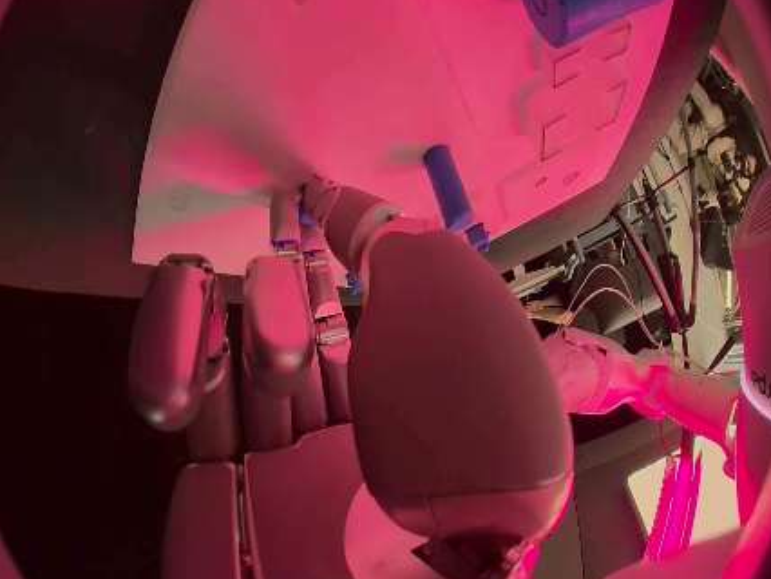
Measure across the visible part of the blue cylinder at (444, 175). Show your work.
Real size ~ 4.3 cm
Edges: (434, 146), (463, 230)
Size in the image = sqrt((463 - 434)**2 + (230 - 146)**2) = 89 px
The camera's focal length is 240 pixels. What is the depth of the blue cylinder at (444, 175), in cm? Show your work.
Distance = focal length * real size / size in the image = 240 * 4.3 / 89 = 11.6 cm
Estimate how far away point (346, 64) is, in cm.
8.5
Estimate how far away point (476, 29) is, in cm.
7.8
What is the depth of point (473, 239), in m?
0.25
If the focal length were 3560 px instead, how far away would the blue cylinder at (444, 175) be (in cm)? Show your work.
Distance = focal length * real size / size in the image = 3560 * 4.3 / 89 = 172.0 cm
